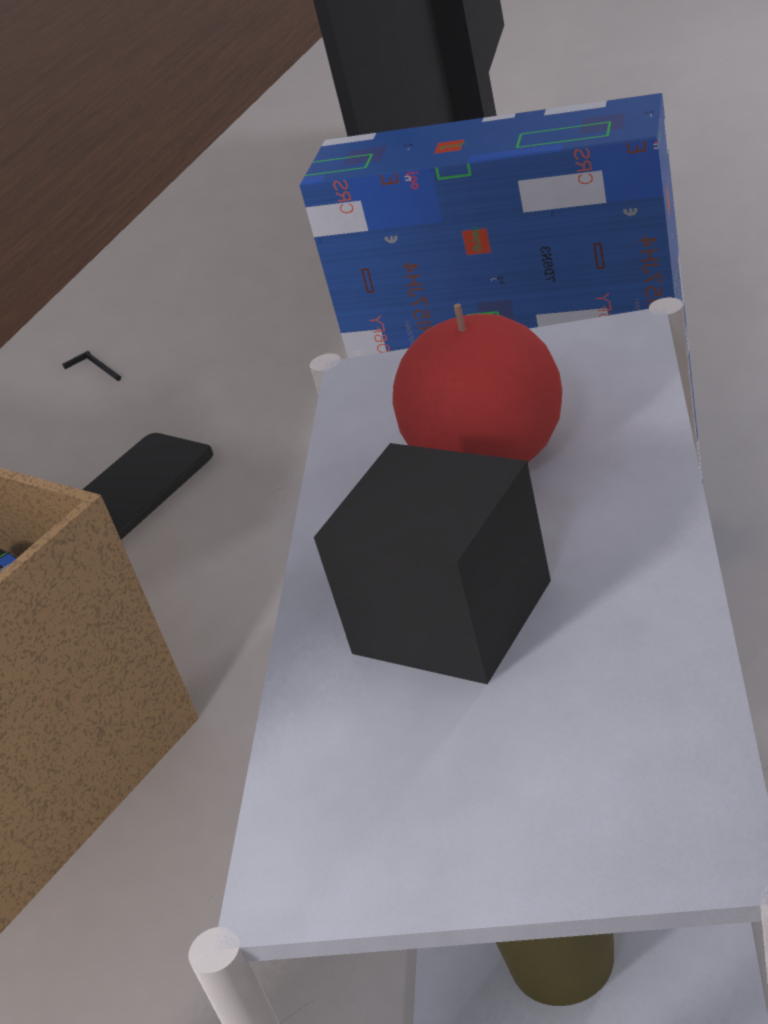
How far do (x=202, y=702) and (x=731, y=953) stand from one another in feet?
1.155

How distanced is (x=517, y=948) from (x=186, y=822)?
0.240 meters

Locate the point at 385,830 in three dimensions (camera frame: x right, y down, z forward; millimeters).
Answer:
(0, 92, 388)

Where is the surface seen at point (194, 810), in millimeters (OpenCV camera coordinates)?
(-105, 166, 744)

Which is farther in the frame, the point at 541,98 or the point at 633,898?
the point at 541,98

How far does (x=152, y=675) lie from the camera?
762mm

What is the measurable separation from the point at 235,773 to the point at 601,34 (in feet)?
3.718

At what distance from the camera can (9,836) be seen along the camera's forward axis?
697 mm

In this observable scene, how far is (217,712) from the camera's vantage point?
2.633 feet

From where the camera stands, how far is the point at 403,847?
1.254 feet

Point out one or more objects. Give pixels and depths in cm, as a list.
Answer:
- block (436,560): 40.0 cm

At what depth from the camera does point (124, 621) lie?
73.5 cm

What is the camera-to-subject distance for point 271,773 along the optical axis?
1.367 ft

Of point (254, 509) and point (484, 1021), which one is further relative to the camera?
point (254, 509)

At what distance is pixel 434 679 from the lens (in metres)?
0.433

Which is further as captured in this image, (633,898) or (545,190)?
(545,190)

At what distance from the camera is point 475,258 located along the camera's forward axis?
700mm

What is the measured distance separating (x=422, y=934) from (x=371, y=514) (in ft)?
0.430
